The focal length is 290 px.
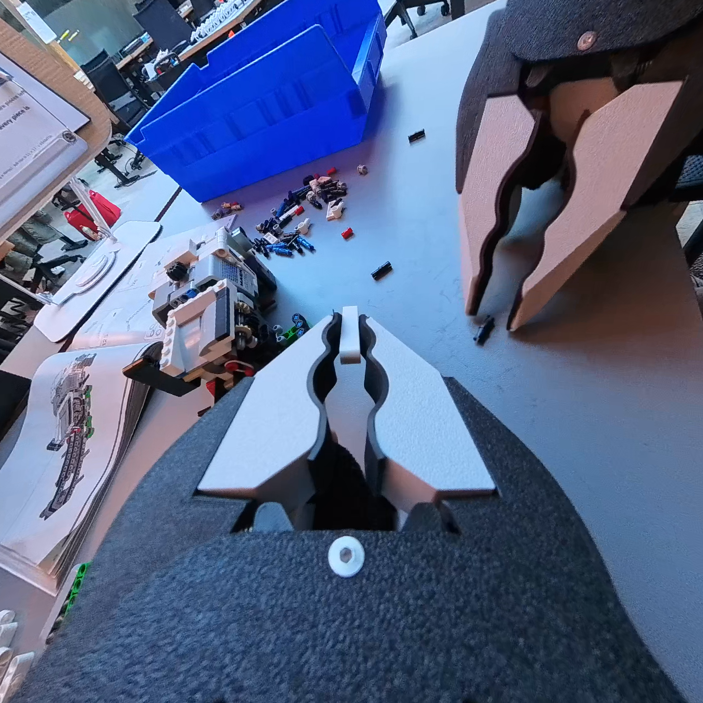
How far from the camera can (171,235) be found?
16.93 inches

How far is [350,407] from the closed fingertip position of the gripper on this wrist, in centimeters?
5.5

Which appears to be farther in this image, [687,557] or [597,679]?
[687,557]

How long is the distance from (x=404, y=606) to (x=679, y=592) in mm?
121

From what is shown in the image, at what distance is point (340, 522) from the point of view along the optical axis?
149 mm

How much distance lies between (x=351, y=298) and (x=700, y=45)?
0.18 m

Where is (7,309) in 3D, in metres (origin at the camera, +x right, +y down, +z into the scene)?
(-2.914, -0.355, 2.496)

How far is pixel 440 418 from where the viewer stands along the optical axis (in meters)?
0.08

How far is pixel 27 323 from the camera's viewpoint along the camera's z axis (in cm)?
259.0

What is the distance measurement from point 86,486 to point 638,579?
33.7 centimetres

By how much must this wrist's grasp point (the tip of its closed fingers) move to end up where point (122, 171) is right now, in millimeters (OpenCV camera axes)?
(-3261, -2544, 4040)

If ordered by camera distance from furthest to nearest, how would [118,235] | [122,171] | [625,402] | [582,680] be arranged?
[122,171] > [118,235] > [625,402] > [582,680]

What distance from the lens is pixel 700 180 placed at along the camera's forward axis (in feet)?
0.52

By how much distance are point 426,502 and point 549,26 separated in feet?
0.59

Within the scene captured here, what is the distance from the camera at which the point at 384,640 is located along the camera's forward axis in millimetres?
41

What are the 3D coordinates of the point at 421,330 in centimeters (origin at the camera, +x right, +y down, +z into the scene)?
(4.4, -1.3, 18.5)

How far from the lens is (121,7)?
4.67m

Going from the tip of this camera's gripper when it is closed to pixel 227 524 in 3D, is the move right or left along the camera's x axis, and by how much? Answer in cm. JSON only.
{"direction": "left", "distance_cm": 2.4}

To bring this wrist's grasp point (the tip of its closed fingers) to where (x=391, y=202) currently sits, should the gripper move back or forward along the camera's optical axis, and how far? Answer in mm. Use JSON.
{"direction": "forward", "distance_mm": 107}

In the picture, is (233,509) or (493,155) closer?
(233,509)

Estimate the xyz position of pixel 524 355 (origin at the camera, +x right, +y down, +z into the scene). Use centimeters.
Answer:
(9.0, 0.2, 15.3)

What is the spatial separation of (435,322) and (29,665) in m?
0.33

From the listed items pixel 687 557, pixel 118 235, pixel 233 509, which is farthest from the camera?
pixel 118 235

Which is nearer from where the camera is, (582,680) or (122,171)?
(582,680)

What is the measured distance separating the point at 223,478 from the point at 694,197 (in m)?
0.26

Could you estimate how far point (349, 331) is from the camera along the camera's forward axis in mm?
132

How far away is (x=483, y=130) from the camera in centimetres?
14.2
